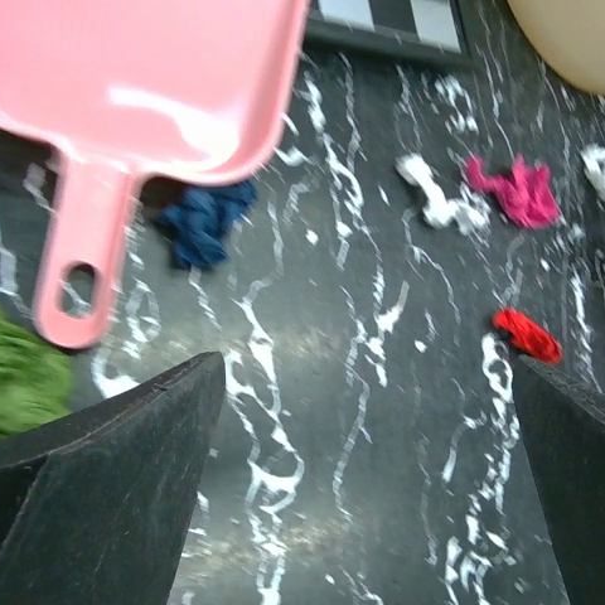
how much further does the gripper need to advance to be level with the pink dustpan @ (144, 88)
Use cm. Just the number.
13.3

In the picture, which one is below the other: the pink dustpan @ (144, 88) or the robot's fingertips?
the robot's fingertips

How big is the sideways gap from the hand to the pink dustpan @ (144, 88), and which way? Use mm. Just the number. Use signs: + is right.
-101

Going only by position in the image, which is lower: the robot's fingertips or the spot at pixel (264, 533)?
the spot at pixel (264, 533)

